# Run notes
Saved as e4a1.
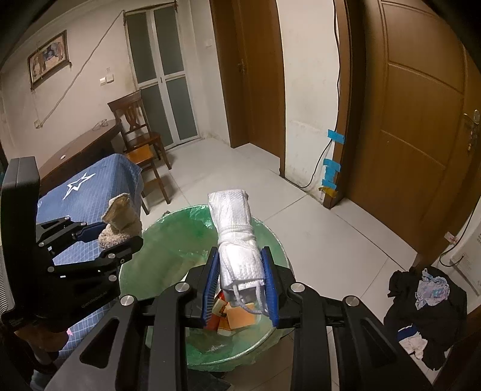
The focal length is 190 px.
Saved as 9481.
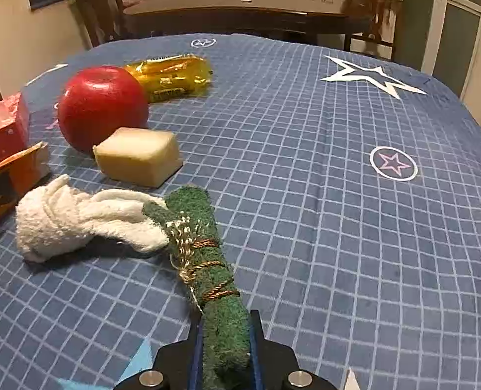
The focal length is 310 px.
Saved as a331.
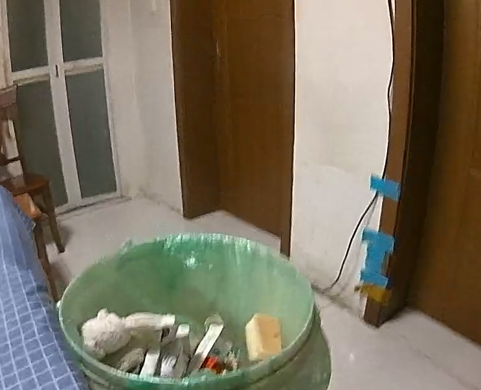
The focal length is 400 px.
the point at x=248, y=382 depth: 0.26 m
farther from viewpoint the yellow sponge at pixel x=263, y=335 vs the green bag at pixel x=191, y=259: the green bag
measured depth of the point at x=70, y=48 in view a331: 2.37 m
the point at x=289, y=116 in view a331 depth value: 1.56 m
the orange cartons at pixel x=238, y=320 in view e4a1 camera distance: 0.26 m
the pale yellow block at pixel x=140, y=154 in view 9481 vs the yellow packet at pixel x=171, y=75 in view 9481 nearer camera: the pale yellow block
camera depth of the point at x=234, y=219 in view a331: 2.38 m
